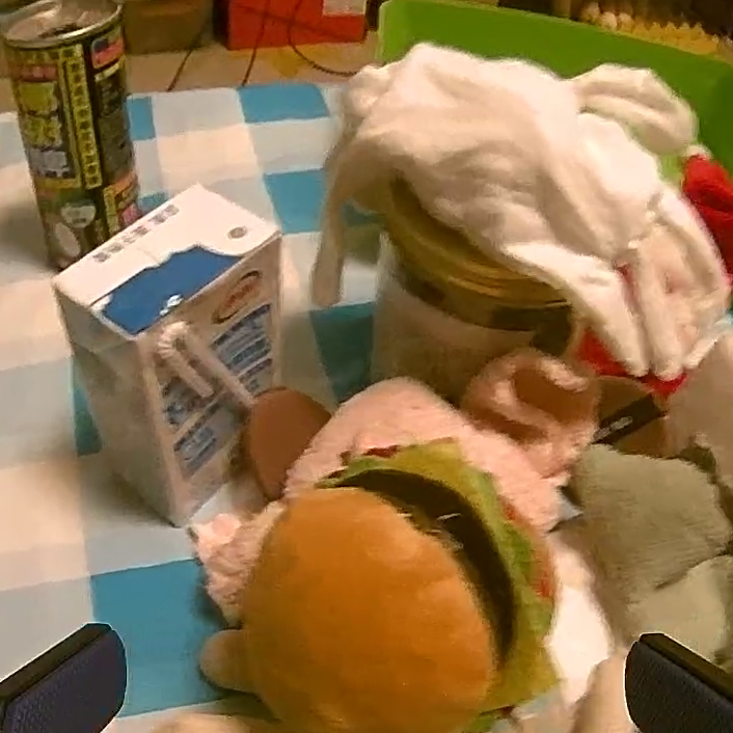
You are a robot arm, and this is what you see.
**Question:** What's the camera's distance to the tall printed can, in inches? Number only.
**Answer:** 10.4

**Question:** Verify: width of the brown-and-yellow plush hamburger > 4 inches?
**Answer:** no

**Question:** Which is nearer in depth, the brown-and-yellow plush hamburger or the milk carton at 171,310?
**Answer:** brown-and-yellow plush hamburger

